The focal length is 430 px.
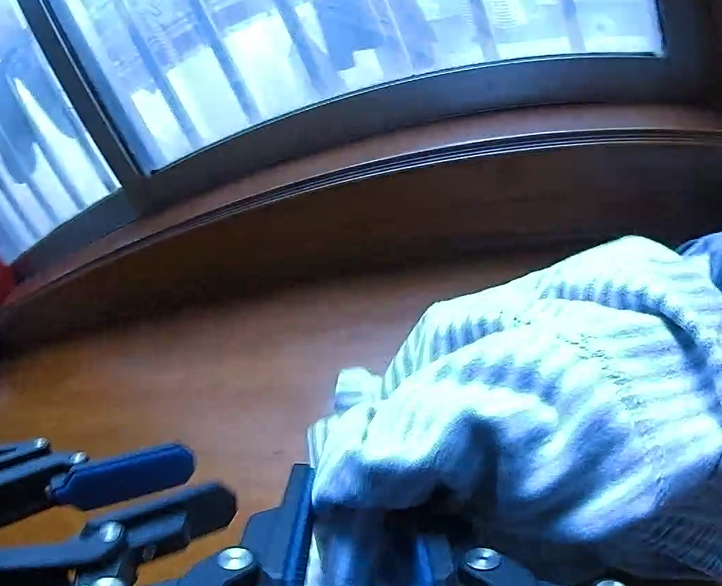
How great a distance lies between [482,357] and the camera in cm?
9.4

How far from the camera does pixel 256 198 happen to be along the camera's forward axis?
14.79 inches

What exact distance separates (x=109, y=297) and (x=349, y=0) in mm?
444

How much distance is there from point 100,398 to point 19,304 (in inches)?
14.99

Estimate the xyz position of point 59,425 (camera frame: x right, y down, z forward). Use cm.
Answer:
(-32.4, 12.8, 35.8)

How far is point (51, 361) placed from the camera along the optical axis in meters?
0.485

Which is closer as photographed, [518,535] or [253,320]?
[518,535]

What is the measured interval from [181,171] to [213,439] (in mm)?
343

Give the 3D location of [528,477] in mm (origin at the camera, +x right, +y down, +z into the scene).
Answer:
(36, 38, 79)

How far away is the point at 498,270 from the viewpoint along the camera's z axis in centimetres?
30.8

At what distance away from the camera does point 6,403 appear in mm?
459

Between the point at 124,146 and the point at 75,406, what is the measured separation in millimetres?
315

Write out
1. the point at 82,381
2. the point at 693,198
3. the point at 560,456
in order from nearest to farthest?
the point at 560,456, the point at 693,198, the point at 82,381

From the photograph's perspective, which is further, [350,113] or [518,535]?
[350,113]

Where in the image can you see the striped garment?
(558, 404)

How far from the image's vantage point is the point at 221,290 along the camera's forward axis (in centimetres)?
42.4

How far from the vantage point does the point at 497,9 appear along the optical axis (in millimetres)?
343

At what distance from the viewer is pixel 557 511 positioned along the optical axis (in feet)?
0.258
